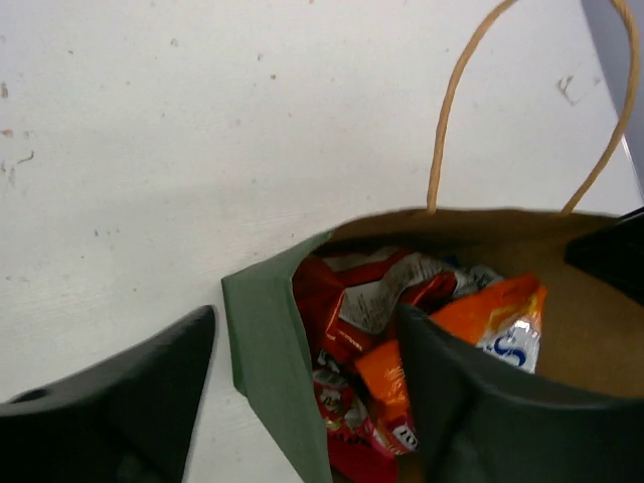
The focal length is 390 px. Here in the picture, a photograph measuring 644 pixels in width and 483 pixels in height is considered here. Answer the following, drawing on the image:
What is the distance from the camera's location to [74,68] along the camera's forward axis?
377 millimetres

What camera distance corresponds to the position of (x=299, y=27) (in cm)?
46.0

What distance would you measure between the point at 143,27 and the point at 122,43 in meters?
0.029

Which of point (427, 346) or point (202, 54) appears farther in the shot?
point (202, 54)

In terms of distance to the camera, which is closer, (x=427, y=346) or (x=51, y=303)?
(x=427, y=346)

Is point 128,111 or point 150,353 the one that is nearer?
point 150,353

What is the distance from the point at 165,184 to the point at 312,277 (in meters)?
0.234

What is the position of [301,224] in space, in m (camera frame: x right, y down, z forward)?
(-0.029, -0.022, 0.426)

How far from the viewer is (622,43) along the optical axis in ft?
2.057

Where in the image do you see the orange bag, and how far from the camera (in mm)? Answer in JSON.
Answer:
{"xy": [497, 312], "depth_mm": 214}

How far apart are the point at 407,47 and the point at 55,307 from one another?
490 millimetres

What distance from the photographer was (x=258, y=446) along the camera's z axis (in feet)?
1.247

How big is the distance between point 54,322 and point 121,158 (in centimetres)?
16.2

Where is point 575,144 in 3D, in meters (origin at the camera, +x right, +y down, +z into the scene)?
(0.364, -0.148, 0.573)

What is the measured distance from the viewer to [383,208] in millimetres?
460

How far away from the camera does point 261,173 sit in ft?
1.378

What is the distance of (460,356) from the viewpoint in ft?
0.287

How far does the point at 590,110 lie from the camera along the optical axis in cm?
59.3

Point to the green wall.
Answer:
(268, 352)
